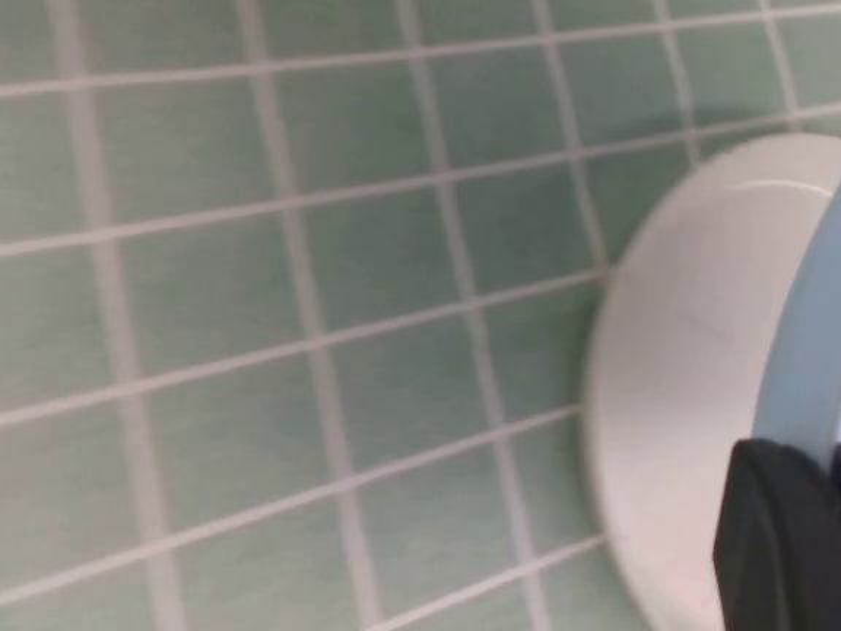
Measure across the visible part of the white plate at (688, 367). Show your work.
Real size ≈ 15.5 cm
Edge pixels: (628, 589), (753, 142)
Size in the image = sqrt((753 - 628)^2 + (589 - 142)^2) = 464 px
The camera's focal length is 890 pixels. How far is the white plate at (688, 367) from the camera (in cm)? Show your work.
Distance from the camera = focal length * real size / size in the image = 890 * 15.5 / 464 = 29.7 cm
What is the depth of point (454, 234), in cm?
27.8
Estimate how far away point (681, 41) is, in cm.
31.9
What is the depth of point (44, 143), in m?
0.240
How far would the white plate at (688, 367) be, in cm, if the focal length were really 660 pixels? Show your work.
Distance from the camera = focal length * real size / size in the image = 660 * 15.5 / 464 = 22.0 cm
